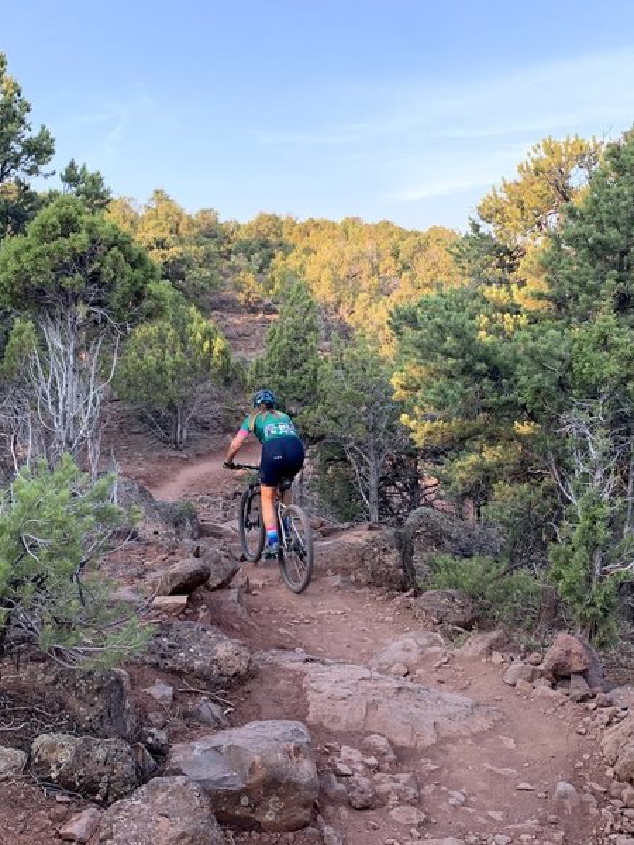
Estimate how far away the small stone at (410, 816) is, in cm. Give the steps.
Edges: (389, 811), (426, 820)
Actual size ≈ 17.7 cm
Size in the image = sqrt((426 - 389)^2 + (820 - 811)^2) = 38 px
Focal length ≈ 720 px
Distance from the camera = focal length * actual size / size in the image = 720 * 17.7 / 38 = 335.4 cm
